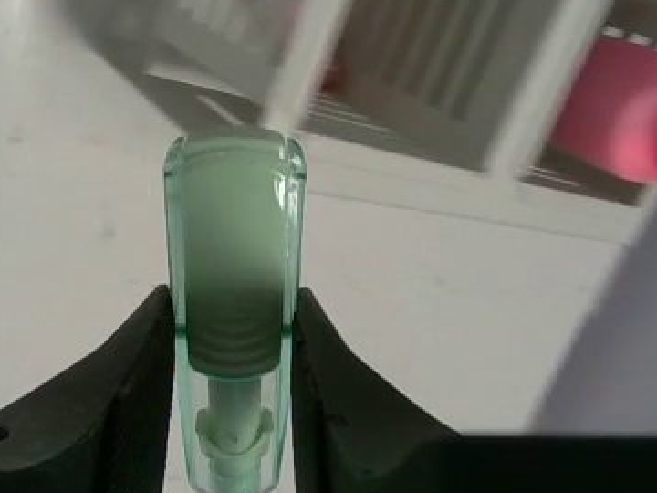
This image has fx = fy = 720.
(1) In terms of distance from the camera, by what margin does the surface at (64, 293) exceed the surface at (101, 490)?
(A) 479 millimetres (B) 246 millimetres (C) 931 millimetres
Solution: B
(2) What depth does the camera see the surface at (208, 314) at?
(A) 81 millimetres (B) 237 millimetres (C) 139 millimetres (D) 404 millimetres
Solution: C
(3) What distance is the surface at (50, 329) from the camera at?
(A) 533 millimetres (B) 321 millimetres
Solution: B
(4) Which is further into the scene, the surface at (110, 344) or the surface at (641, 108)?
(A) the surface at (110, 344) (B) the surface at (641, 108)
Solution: B
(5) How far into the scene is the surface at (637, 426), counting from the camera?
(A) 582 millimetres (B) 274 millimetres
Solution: A
